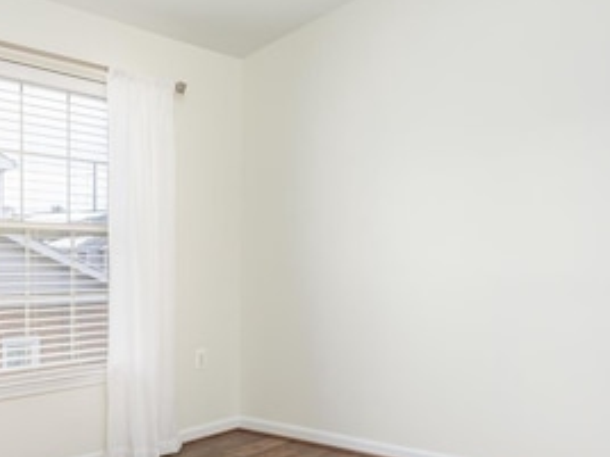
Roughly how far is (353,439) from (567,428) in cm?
136

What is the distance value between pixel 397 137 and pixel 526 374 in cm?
156

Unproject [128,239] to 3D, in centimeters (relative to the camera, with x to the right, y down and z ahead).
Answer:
(-99, 7, 409)

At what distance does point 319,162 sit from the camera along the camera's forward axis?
181 inches

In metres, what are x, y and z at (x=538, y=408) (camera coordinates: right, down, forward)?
(1.22, 0.94, 3.60)

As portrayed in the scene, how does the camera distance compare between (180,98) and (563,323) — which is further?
(180,98)

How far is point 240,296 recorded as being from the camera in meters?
4.98

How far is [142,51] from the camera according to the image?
14.3 feet

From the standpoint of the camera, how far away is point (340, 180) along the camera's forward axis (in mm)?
4496

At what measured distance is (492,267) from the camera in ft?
12.5

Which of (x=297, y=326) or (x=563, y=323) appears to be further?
(x=297, y=326)

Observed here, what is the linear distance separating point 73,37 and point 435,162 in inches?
83.4

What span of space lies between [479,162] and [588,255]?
79 centimetres

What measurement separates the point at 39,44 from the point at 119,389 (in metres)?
1.92

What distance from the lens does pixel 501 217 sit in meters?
3.78

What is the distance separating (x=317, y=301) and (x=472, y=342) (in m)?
1.11

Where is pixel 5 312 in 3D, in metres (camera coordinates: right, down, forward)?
(-1.53, 0.44, 3.70)

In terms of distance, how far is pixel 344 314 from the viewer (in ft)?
14.5

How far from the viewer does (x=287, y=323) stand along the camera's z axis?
4701 millimetres

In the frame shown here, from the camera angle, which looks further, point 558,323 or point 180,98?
point 180,98

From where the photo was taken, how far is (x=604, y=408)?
11.1 feet
